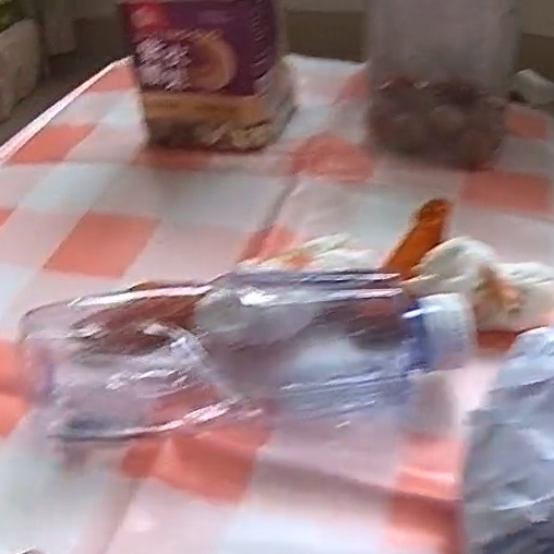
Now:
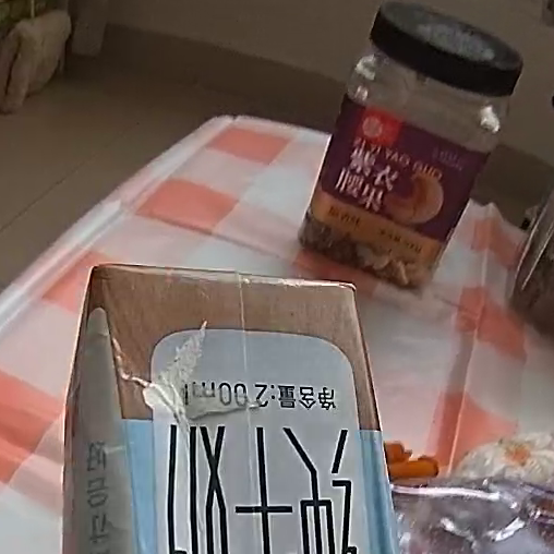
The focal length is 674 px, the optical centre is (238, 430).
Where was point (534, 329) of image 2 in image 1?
[395, 156]
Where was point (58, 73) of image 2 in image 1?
[43, 76]
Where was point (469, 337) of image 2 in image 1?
[297, 175]
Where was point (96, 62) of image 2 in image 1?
[72, 57]
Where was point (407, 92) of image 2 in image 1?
out of view
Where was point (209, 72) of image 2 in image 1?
hidden
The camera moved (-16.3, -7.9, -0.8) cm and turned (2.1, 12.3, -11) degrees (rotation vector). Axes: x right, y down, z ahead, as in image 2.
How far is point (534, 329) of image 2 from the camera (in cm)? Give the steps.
Same point in image 1: (395, 156)
Lens distortion: too large to triangulate
Depth ~ 43.1 cm
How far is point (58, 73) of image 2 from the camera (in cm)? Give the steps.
Same point in image 1: (43, 76)
Lens distortion: too large to triangulate
Depth ~ 118.5 cm
